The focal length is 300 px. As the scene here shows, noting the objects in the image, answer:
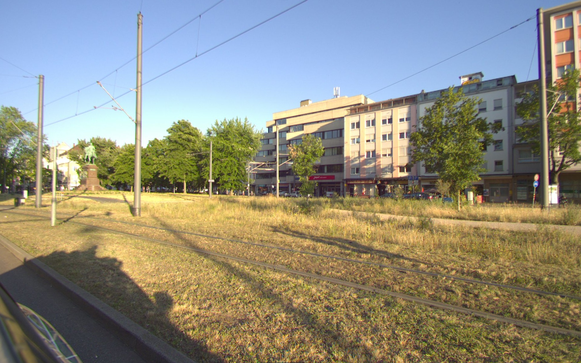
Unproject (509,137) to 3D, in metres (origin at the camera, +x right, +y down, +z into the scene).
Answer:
(32.00, -6.03, 43.25)

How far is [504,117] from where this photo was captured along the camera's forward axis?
144 feet

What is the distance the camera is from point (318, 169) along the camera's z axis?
57.8ft

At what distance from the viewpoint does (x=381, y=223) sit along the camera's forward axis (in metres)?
12.6

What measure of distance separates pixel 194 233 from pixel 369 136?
51.9 m

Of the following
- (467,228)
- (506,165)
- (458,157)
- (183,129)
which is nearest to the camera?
(467,228)

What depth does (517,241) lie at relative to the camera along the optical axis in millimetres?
8661

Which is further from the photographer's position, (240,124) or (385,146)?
(240,124)

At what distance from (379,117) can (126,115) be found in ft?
159

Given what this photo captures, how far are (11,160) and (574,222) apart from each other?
344ft

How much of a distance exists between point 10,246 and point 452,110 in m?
44.6

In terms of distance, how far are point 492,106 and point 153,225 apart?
49847mm

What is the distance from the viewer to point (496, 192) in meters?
44.6

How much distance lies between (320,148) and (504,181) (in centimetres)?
4003

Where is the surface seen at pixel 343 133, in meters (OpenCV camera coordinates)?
(13.07, -10.41, 68.91)

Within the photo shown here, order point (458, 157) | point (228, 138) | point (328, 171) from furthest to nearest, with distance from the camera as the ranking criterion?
1. point (328, 171)
2. point (228, 138)
3. point (458, 157)

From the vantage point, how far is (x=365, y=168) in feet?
191

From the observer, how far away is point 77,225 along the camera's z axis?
1347 centimetres

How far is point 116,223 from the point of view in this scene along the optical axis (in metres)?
14.3

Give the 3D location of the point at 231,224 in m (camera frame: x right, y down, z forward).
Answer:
(-2.43, 1.87, 13.36)

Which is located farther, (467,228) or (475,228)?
(475,228)

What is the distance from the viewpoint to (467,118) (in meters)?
38.4

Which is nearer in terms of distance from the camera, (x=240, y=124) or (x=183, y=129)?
(x=240, y=124)
